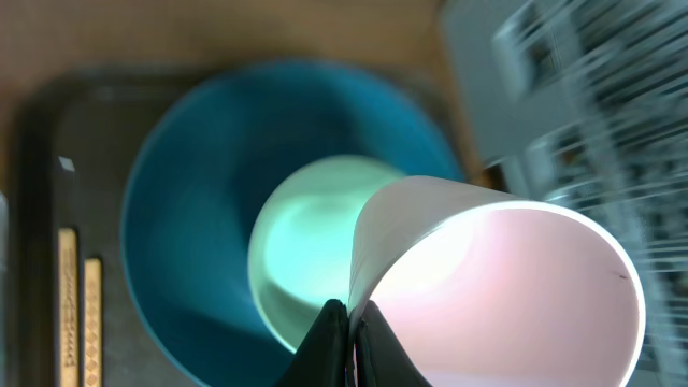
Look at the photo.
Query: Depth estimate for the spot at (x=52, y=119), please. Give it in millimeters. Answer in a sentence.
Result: The camera sees the spot at (x=52, y=119) at a depth of 209 mm.
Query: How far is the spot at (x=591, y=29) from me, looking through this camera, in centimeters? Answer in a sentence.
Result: The spot at (x=591, y=29) is at a depth of 21.8 cm.
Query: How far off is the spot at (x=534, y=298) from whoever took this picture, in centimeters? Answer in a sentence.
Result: The estimated depth of the spot at (x=534, y=298) from the camera is 11.4 cm.
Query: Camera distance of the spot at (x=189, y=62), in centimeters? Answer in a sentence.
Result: Measured from the camera, the spot at (x=189, y=62) is 25.0 cm away.
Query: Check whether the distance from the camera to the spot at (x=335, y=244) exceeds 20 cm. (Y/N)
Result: Y.
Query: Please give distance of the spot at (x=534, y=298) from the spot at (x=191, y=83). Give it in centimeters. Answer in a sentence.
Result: The spot at (x=534, y=298) and the spot at (x=191, y=83) sit about 24.5 cm from each other.
